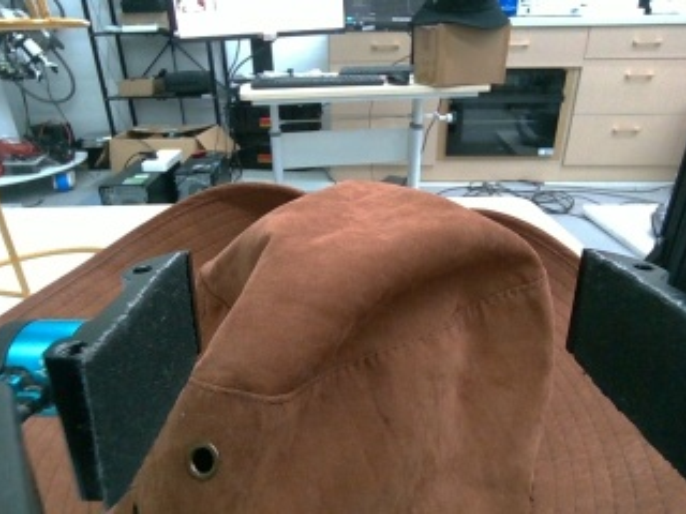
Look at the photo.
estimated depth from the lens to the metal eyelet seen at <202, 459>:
10.6 centimeters
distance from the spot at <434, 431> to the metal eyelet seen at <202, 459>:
7.0 centimeters
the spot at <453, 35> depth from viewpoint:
140.2 centimeters
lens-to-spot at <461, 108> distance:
263.4 centimeters
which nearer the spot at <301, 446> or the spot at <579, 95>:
the spot at <301, 446>
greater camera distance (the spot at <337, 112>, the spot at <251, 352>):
the spot at <337, 112>
